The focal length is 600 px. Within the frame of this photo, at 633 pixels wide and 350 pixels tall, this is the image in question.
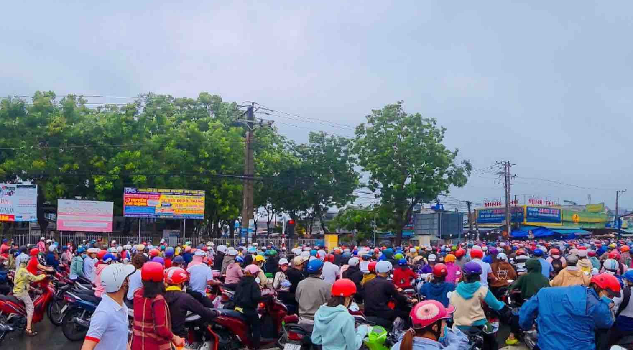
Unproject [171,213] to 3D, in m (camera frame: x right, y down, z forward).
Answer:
(-7.12, 1.93, 30.56)

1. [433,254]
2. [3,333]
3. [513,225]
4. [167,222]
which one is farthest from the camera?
[513,225]

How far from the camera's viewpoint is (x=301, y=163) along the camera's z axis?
131 feet

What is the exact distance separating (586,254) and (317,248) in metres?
7.64

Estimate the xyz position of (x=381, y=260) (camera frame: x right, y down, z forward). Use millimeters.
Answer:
(1240, 1612, 11206)

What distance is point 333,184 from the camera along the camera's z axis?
40753mm

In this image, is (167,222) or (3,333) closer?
(3,333)

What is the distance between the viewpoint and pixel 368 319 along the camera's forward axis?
7508 millimetres

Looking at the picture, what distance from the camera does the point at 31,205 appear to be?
99.3 feet

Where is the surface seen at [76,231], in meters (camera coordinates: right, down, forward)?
(-11.20, 2.71, 29.43)

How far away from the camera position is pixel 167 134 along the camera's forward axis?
3255cm

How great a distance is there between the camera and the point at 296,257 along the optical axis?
35.3 ft

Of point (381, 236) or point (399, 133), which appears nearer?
point (399, 133)

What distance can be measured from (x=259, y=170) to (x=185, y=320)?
2990cm

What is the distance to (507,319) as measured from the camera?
24.7ft

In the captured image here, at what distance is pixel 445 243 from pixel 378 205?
4.48 metres

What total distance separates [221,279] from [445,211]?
3576cm

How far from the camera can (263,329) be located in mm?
9667

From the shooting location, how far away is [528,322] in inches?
212

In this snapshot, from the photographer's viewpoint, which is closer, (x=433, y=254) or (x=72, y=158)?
(x=433, y=254)

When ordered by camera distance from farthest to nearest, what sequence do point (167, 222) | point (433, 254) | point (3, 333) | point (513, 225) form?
point (513, 225), point (167, 222), point (433, 254), point (3, 333)

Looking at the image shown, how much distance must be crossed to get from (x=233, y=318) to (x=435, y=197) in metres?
26.9

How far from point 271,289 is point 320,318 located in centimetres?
489
